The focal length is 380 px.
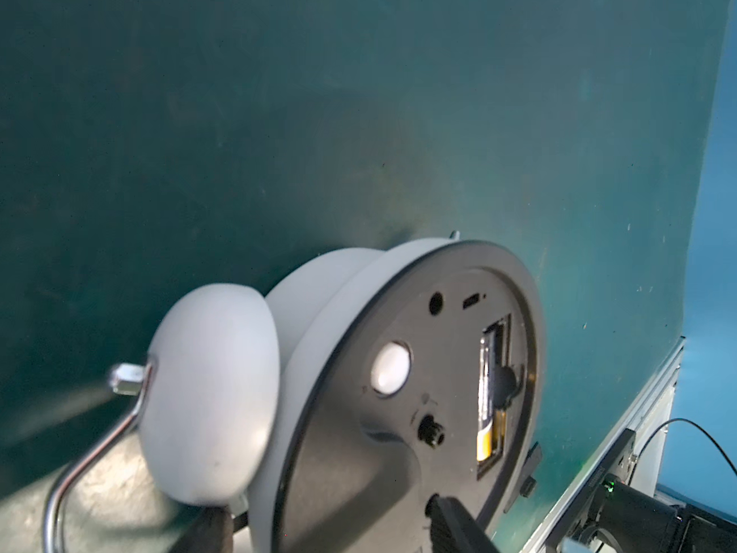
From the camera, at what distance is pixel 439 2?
0.496 ft

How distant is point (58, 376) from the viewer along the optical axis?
0.289 ft

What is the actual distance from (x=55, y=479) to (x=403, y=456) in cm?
9.1

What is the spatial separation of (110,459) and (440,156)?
156 millimetres

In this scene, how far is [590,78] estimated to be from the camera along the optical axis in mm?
245

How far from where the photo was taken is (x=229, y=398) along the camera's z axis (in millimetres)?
73

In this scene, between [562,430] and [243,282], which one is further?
[562,430]

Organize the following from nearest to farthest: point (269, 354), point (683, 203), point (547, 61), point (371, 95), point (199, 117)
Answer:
point (269, 354) < point (199, 117) < point (371, 95) < point (547, 61) < point (683, 203)

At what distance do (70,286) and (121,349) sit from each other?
20 millimetres

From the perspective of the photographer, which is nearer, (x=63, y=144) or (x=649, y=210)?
(x=63, y=144)

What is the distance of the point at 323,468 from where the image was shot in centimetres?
7.8

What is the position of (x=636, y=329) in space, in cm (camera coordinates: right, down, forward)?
(27.9, 5.3, 42.6)

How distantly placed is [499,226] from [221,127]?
0.154m

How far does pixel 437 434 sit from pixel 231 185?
0.089 metres

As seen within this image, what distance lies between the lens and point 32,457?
8.7 cm

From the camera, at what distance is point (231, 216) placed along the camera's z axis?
4.36 inches

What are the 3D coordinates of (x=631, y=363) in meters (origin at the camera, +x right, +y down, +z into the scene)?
(0.283, 0.089, 0.439)

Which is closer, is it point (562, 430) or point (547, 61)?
point (547, 61)

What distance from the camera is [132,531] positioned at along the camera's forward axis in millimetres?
107

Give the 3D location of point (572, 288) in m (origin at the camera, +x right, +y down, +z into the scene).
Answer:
(0.147, 0.009, 0.292)

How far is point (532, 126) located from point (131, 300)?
20.5 centimetres

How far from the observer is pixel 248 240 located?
0.380 feet

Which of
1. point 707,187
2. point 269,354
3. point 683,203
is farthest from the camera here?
point 707,187
